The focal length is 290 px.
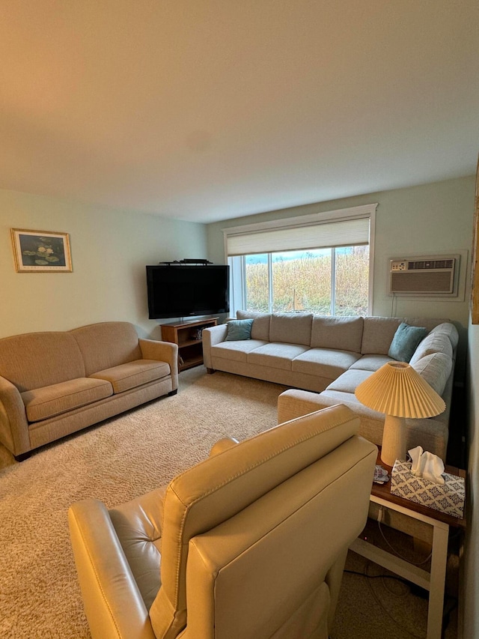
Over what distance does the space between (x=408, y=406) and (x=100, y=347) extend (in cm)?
326

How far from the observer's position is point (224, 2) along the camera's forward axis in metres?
1.02

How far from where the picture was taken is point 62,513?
1.82 m

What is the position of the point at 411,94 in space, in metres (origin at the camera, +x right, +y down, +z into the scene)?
(0.95, -1.24, 1.58)

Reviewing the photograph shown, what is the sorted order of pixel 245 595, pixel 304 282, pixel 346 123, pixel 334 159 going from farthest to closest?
pixel 304 282 > pixel 334 159 > pixel 346 123 > pixel 245 595

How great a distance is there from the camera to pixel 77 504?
3.57 ft

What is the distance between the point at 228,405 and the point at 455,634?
2309 millimetres

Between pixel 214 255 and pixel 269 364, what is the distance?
8.34ft

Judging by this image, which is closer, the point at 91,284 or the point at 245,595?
the point at 245,595

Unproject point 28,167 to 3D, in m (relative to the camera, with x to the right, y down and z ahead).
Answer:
(-1.76, -1.26, 2.38)

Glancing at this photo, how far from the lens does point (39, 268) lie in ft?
10.4

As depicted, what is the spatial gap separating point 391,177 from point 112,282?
3532mm

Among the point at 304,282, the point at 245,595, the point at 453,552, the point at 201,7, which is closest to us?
the point at 245,595

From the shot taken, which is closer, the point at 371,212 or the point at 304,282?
the point at 371,212

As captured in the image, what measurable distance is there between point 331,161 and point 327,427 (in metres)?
2.40

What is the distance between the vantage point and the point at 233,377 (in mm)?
4098

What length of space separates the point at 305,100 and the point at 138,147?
1210mm

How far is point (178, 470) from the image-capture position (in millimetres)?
2152

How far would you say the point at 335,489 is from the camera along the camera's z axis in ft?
2.46

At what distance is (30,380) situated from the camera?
2.81 meters

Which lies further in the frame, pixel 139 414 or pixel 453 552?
pixel 139 414

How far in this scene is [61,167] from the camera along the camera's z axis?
2412 mm

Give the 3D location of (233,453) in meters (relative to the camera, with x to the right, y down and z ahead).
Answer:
(-0.01, 0.31, 0.66)
